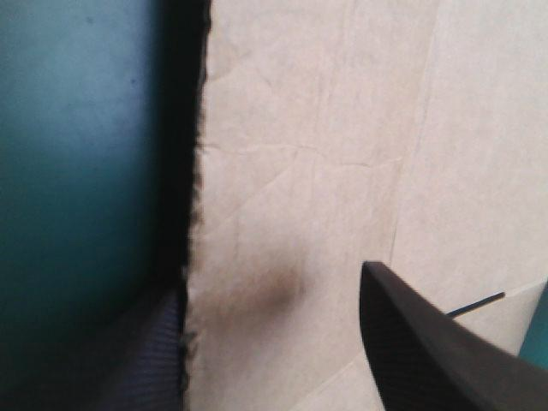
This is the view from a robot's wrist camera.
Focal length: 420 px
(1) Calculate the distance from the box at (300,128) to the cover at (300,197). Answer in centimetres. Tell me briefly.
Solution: That's roughly 2.1 centimetres.
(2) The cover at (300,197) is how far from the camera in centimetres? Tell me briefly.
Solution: Approximately 12.8 centimetres.
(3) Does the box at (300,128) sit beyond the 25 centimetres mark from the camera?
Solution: no
